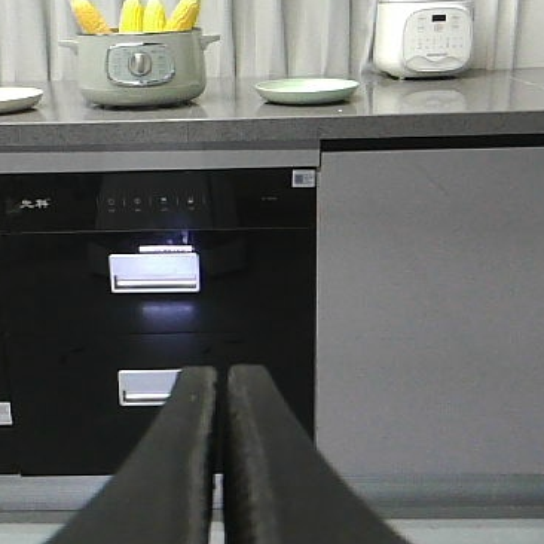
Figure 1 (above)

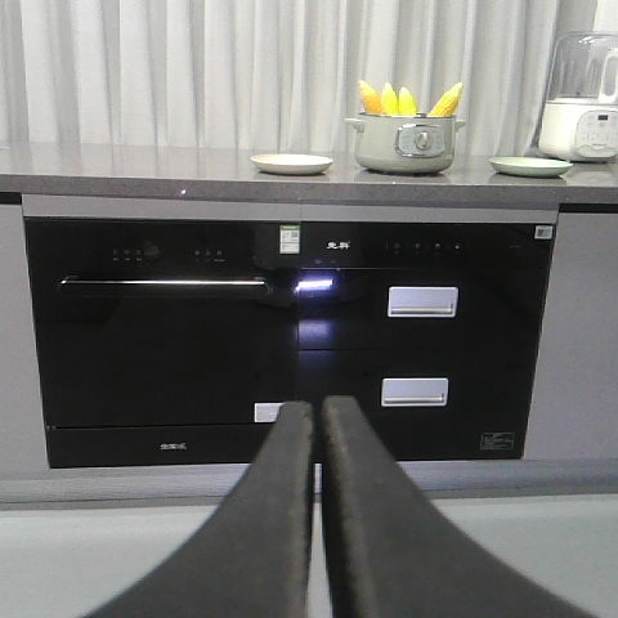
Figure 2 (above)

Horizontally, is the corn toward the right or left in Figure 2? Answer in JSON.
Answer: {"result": "right"}
